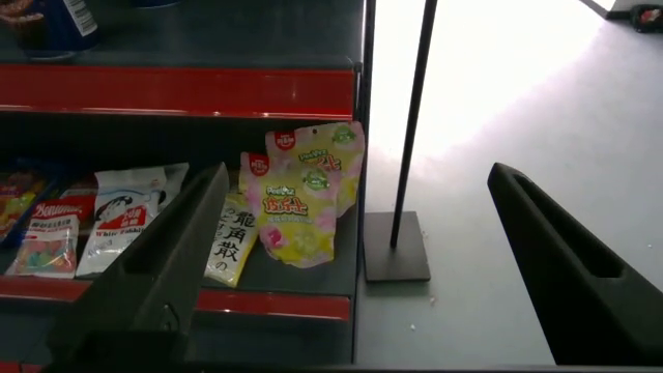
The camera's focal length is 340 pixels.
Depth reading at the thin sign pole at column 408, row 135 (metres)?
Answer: 0.88 m
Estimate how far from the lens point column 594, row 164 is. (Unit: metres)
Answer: 1.54 m
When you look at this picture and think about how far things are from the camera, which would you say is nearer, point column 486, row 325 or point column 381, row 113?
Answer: point column 486, row 325
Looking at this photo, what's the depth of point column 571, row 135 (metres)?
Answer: 1.64 m
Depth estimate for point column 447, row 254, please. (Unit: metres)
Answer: 1.24 m
